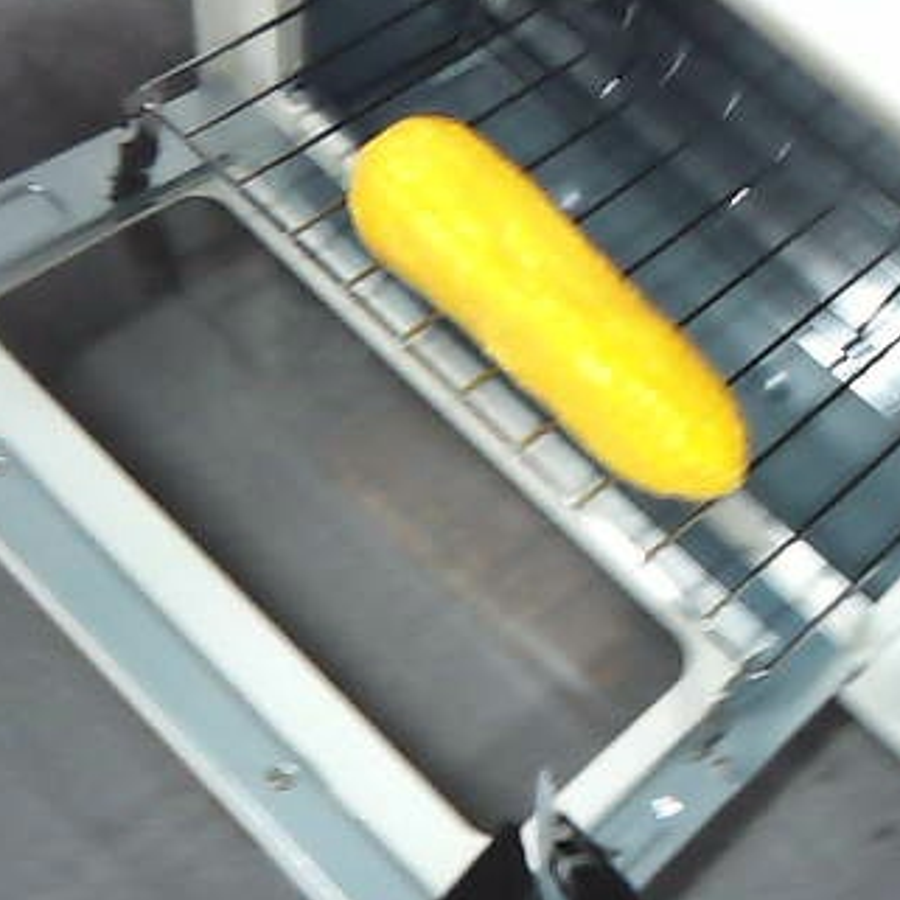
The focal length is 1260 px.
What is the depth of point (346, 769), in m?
0.333
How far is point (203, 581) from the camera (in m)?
0.350
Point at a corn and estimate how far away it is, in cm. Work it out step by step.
Pixel: (450, 214)
Edges: (370, 141), (740, 481)
Apparent size = sqrt((740 - 370)^2 + (481 - 141)^2) = 502 px
Real size: about 13.2 cm
Distance from the camera = focal length * real size / apparent size = 1260 * 13.2 / 502 = 33.1 cm
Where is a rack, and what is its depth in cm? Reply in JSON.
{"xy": [892, 335], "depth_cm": 45.8}
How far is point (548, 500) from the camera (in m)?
0.391
